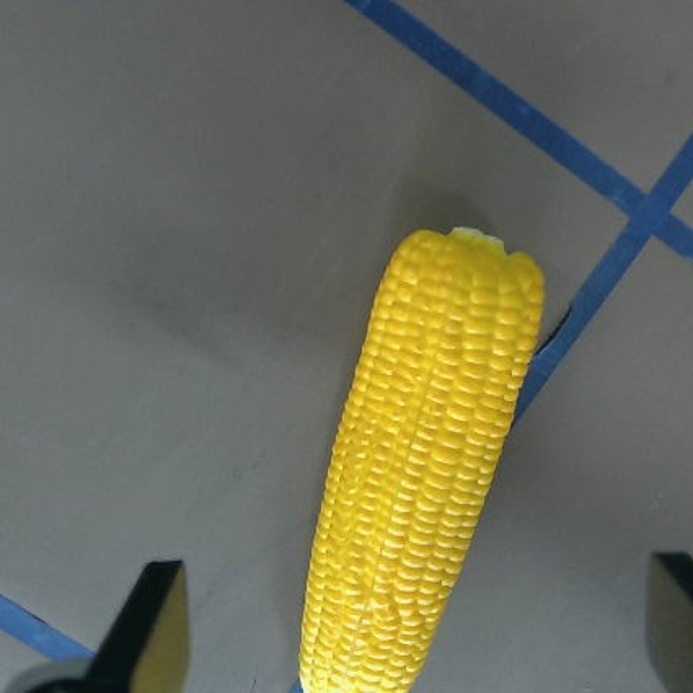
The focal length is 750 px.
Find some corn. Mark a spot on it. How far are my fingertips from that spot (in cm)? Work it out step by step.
Where the fingertips would meet: pixel (410, 575), depth ≈ 16.0 cm
Corn: pixel (457, 308), depth ≈ 21.2 cm
Ahead = object depth - fingertip depth = 21.2 - 16.0 = 5.2 cm
Right of the fingertips ≈ 1.7 cm
Down from the fingertips ≈ -5.6 cm
Total distance = √(ahead² + right² + down²) = √(5.2² + 1.7² + (-5.6)²) = 7.8 cm
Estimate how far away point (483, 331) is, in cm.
21.2
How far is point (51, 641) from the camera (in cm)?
25.9
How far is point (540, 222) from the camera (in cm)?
25.8
